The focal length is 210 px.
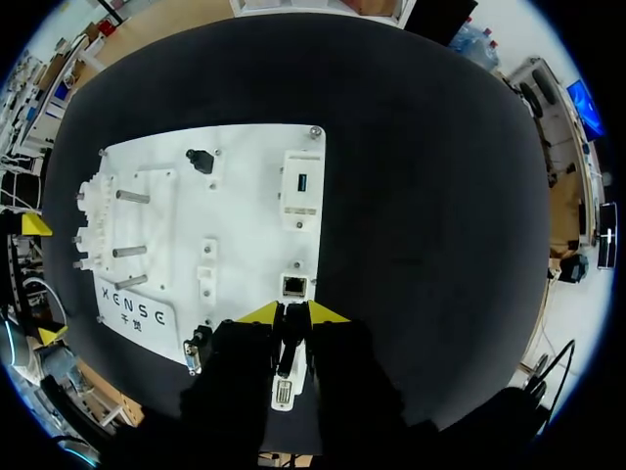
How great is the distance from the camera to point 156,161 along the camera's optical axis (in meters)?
0.17

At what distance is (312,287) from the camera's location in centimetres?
16.7

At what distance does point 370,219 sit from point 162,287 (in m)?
0.21

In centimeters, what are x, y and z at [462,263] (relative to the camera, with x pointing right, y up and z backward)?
(16.9, -3.7, -16.9)

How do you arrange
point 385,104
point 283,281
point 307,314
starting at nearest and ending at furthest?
point 307,314, point 283,281, point 385,104

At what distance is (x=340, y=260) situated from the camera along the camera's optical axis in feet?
0.56

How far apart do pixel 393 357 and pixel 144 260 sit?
10.88 inches

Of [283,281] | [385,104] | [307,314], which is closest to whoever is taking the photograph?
[307,314]

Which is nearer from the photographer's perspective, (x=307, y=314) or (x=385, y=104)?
(x=307, y=314)

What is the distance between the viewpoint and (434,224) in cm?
17.0

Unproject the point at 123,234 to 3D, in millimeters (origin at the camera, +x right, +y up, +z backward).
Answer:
(-201, -6, -169)

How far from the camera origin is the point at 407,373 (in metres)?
0.17

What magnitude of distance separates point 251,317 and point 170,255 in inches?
5.22

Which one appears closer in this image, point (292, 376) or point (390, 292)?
point (292, 376)

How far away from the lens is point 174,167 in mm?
169

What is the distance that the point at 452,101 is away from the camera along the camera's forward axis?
0.17 meters

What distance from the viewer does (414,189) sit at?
6.70 inches

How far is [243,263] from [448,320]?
22.1 cm

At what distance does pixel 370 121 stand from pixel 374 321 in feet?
0.62

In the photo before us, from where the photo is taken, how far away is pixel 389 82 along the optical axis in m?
0.17

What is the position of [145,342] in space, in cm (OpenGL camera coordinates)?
(-19.0, -13.7, -16.8)

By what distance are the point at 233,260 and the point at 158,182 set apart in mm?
109
